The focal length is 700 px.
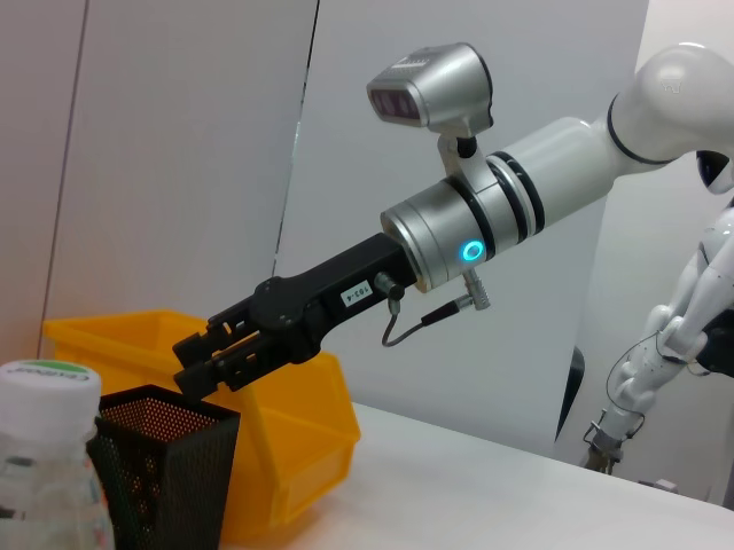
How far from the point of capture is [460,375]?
891 mm

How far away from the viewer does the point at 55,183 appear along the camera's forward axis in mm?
543

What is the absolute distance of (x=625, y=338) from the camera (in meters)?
2.506

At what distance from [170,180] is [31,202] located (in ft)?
0.563

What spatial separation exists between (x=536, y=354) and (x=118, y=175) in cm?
53.0

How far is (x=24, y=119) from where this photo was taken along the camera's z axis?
1.653 feet

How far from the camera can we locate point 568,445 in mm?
2557

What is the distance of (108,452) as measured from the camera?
37.9 centimetres

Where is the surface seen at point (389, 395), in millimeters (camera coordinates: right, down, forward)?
(39, 156, 918)

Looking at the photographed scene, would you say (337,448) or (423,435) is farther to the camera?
(423,435)

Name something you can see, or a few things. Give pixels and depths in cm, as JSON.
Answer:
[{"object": "yellow bin", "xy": [288, 448], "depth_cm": 58.4}, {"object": "pen holder", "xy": [166, 460], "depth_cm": 36.8}, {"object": "bottle", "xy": [46, 460], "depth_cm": 21.7}]

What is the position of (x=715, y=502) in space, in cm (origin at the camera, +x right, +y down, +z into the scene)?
(102.1, 64.7, 202.6)

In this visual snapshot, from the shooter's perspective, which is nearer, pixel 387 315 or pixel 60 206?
pixel 60 206

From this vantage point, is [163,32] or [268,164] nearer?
[163,32]

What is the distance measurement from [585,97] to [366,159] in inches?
10.80

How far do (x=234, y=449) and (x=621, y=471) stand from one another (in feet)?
7.653

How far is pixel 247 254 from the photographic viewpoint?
0.869 meters

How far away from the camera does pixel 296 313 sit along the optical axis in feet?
1.389
